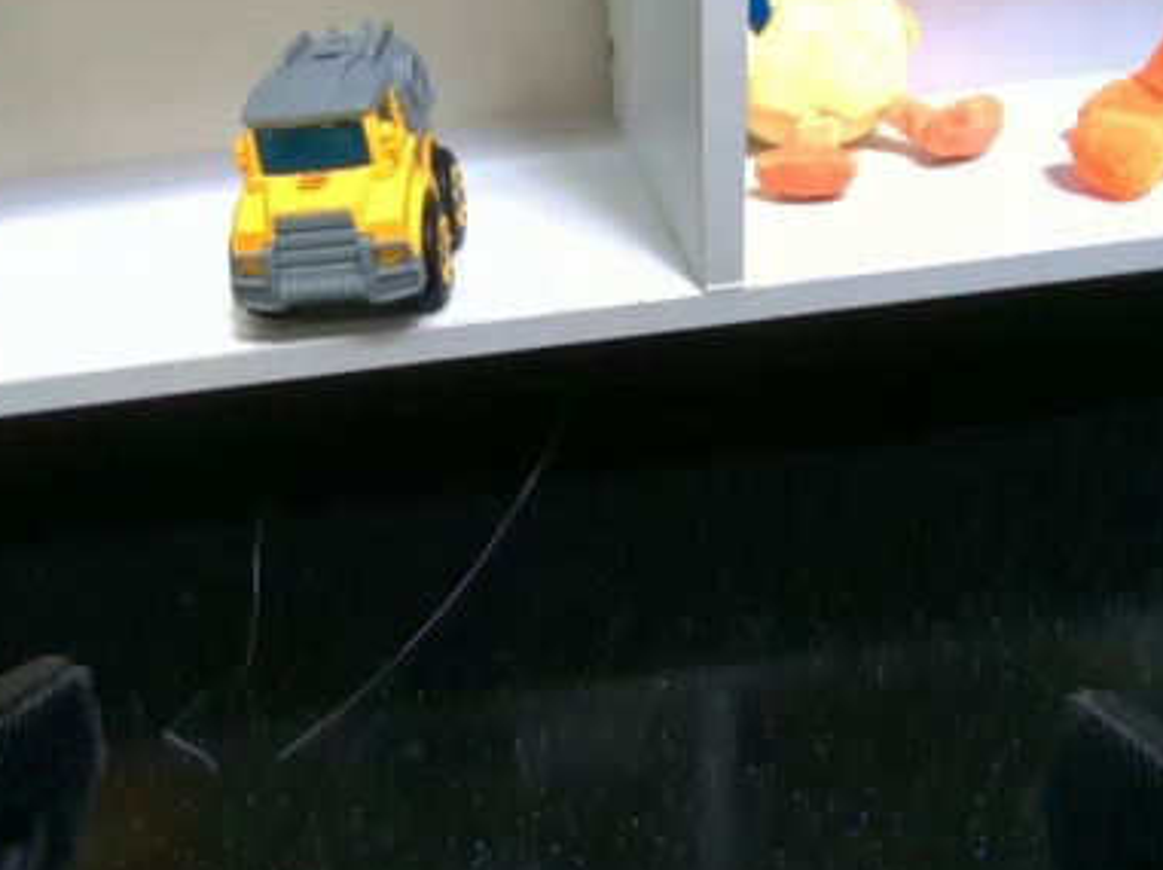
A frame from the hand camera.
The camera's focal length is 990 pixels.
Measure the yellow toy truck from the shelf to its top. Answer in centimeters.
6.4 centimetres
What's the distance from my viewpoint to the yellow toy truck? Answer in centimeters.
28.3 centimetres
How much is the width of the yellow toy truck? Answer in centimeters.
6.8 centimetres
